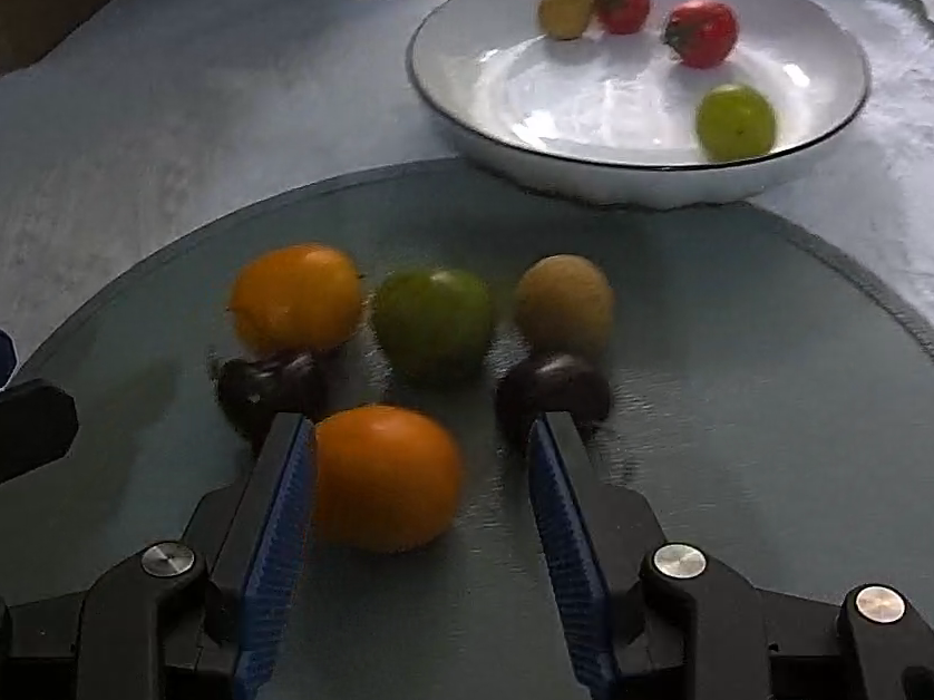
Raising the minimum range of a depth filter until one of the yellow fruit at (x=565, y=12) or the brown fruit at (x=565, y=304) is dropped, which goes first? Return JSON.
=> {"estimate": "the brown fruit"}
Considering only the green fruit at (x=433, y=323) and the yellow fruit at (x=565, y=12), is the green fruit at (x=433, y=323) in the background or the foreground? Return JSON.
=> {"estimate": "the foreground"}
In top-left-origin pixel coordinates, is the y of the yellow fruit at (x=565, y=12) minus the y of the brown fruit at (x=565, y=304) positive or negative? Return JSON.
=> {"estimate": "negative"}
